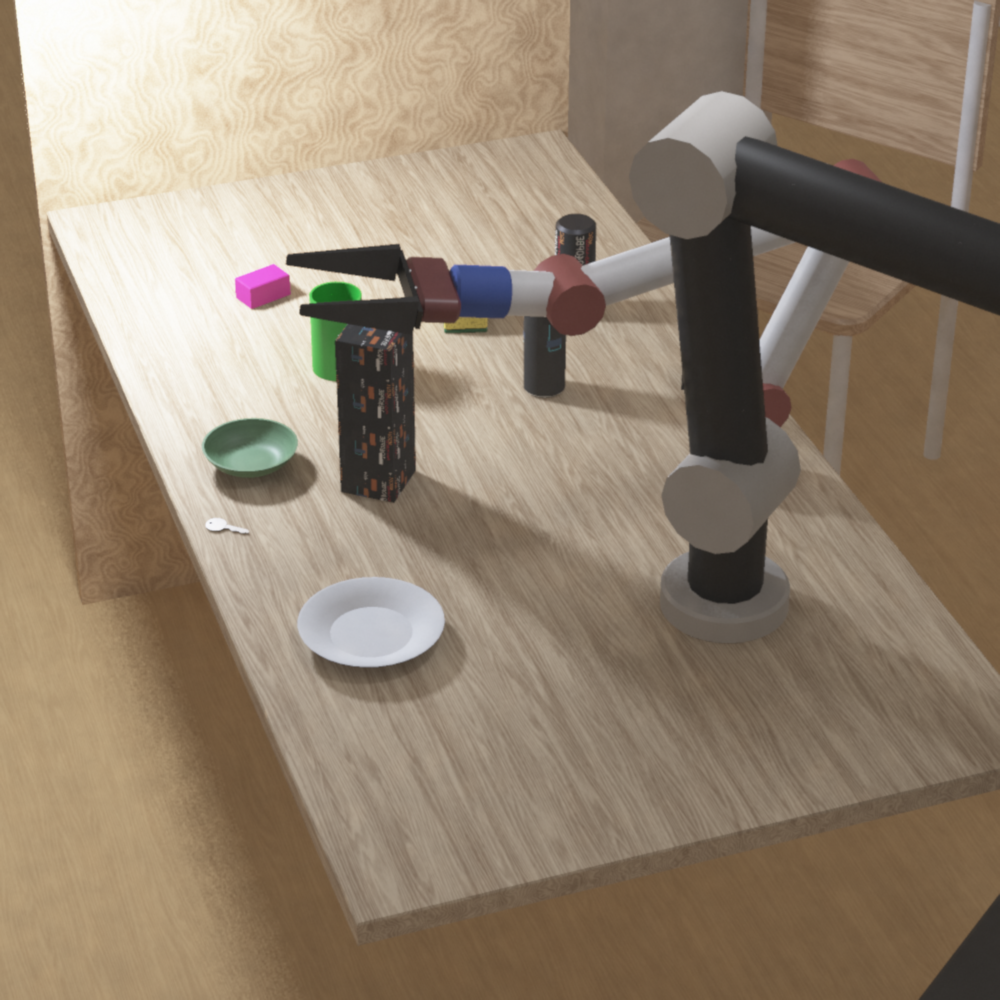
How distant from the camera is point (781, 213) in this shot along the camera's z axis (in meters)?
2.634

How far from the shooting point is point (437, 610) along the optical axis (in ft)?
9.693

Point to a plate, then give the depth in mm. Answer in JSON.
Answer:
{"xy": [371, 621], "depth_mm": 2961}

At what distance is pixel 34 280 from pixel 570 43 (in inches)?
46.18

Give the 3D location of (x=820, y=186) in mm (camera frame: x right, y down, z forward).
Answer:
(315, -308, 2618)

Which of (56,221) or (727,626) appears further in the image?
(56,221)

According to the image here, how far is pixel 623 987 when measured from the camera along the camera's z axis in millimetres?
3461

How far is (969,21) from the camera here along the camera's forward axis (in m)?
4.037

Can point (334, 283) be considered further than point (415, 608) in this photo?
Yes

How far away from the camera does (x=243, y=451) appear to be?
323.9 cm

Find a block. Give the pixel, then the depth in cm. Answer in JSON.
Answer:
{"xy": [262, 286], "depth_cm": 351.3}

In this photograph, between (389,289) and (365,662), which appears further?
(389,289)

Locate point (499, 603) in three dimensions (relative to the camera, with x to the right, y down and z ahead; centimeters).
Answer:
(-0.1, 11.6, 299.5)

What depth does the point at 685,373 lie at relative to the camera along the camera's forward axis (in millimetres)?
2809

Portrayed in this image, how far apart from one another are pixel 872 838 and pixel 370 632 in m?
1.050

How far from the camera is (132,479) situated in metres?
4.035

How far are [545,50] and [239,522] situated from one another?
1073mm

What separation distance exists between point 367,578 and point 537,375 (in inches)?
17.67

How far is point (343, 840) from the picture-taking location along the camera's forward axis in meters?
2.672
